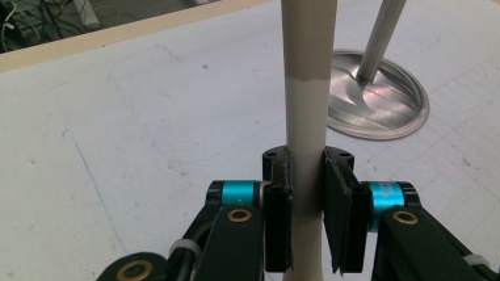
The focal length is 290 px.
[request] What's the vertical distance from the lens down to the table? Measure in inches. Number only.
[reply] 7.8
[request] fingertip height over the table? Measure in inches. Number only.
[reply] 4.1
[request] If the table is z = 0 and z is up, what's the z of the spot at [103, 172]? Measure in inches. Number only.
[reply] 0.0
